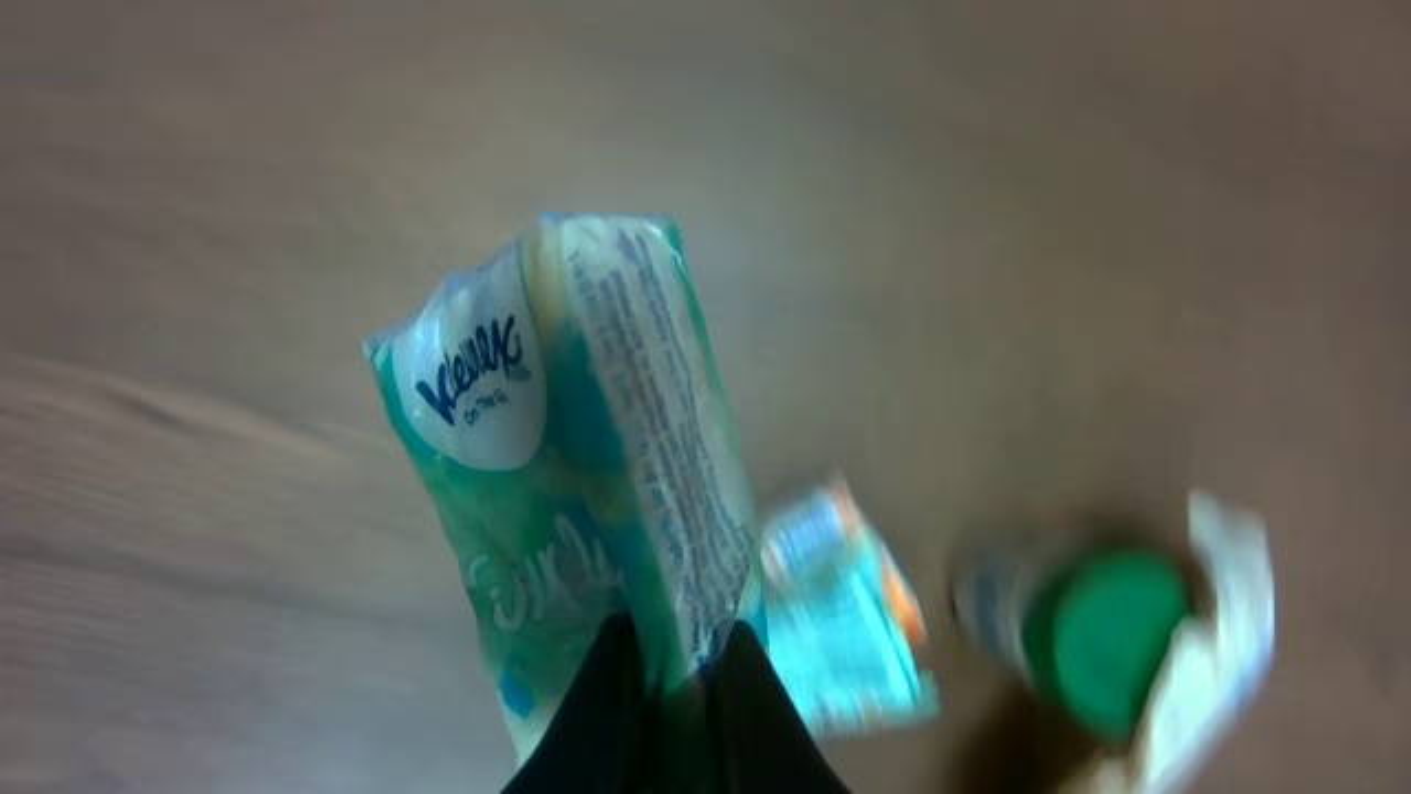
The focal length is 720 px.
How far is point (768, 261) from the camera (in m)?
0.34
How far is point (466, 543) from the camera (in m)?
0.10
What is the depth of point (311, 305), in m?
0.31
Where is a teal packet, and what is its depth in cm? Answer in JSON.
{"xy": [545, 371], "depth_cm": 8.1}
